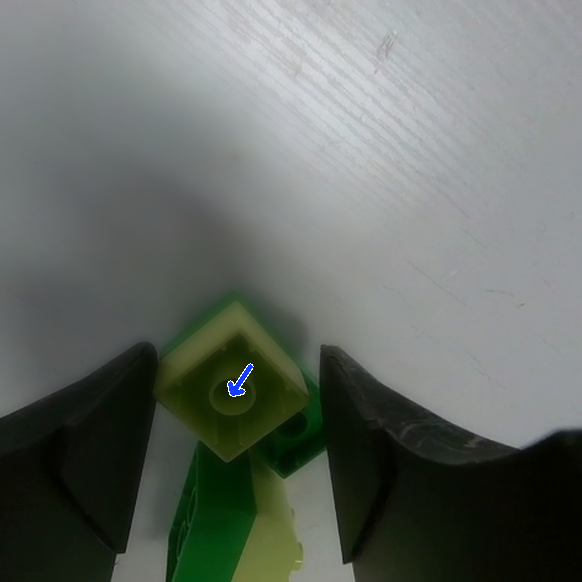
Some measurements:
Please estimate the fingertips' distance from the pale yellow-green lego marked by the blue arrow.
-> 1.4 centimeters
